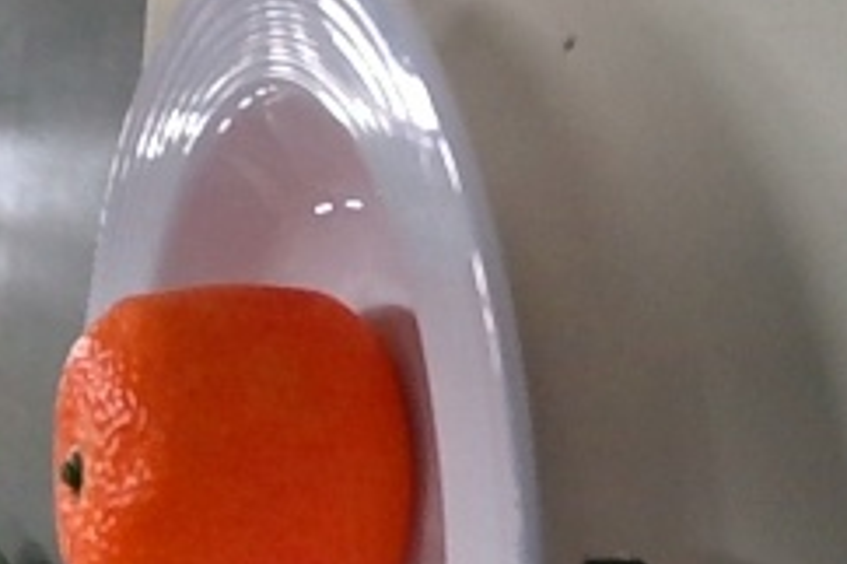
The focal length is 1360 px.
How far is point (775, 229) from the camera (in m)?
0.17
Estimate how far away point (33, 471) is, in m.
0.59
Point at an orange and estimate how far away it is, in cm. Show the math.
Location: (239, 471)
Edges: (57, 469), (418, 469)
Apparent span = 418 - 57 = 361 px
Real span: about 6.2 cm
Distance from the camera = focal length * real span / apparent span = 1360 * 6.2 / 361 = 23.4 cm
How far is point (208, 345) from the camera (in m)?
0.23
